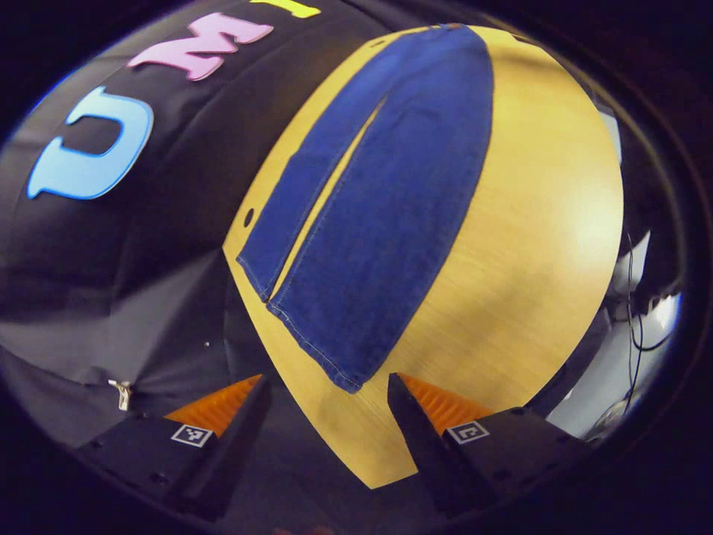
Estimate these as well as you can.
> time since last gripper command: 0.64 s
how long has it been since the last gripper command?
it's been 0.64 s since the last gripper command.
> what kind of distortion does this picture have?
strong fisheye curving
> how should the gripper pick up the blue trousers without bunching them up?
pinch a hem edge and lift slowly
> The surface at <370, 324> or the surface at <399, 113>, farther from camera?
The surface at <399, 113>
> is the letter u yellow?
no, the u is light blue.
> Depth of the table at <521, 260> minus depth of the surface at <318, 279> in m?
-0.129 m
